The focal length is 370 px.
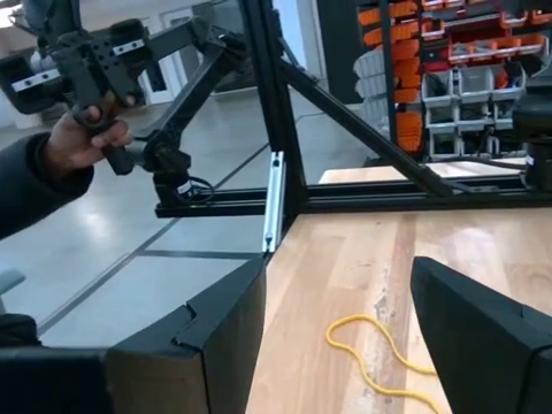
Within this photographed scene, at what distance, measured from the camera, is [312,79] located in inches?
19.82

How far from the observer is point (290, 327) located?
1.238 ft

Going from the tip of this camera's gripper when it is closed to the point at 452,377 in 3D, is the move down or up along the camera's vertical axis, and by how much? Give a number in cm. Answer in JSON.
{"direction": "down", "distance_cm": 1.9}

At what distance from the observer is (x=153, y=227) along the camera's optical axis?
9.247ft

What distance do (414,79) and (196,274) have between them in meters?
1.73

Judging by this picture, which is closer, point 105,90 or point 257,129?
point 105,90

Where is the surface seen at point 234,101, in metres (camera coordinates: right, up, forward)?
(-0.650, 1.661, 5.948)

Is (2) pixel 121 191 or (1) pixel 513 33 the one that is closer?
(1) pixel 513 33

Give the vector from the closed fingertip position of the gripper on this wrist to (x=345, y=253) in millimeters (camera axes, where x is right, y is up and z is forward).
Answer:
(72, -41, 367)

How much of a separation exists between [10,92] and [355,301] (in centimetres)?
38.9

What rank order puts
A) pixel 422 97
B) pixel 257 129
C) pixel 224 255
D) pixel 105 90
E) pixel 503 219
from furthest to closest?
pixel 257 129 → pixel 224 255 → pixel 422 97 → pixel 503 219 → pixel 105 90

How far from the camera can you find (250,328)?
85mm

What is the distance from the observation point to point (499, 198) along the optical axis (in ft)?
1.58

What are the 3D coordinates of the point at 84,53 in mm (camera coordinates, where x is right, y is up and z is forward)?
(-188, 151, 379)

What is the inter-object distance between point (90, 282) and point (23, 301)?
36.7 cm

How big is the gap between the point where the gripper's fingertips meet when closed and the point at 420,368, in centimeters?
24.1

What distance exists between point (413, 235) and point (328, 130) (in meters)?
3.58

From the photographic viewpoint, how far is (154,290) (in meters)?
2.04

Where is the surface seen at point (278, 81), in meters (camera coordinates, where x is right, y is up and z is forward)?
(0.005, 0.173, 0.514)

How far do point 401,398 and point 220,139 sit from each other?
14.206 ft

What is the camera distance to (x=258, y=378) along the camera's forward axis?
0.33 metres

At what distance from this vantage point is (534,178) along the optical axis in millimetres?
468

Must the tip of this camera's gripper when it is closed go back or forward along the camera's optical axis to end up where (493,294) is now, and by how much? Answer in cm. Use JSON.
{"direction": "back", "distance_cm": 3.2}

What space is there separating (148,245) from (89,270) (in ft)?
1.25

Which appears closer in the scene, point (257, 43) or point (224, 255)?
point (257, 43)

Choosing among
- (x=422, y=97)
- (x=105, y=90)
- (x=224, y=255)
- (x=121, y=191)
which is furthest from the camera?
(x=121, y=191)

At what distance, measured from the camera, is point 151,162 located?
0.66 metres
